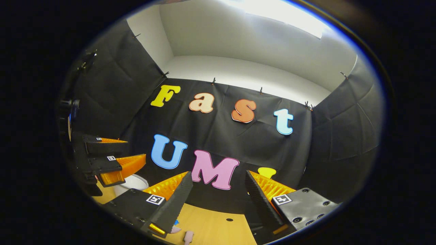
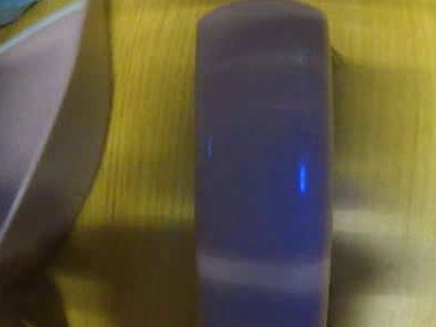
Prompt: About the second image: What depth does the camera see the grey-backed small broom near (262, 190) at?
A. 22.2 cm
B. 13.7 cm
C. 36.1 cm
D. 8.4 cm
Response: D.

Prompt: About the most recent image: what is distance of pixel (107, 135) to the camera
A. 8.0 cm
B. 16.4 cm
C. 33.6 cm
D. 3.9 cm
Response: B.

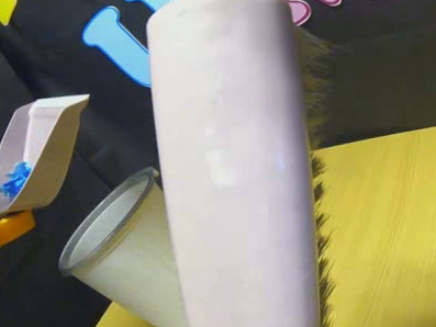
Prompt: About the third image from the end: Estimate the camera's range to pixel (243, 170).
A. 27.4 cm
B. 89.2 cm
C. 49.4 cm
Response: B.

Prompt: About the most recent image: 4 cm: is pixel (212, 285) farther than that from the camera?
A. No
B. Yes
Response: B.

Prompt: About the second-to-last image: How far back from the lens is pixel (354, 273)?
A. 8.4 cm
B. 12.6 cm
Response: B.

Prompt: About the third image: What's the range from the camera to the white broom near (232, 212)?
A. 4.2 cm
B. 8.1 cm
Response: B.

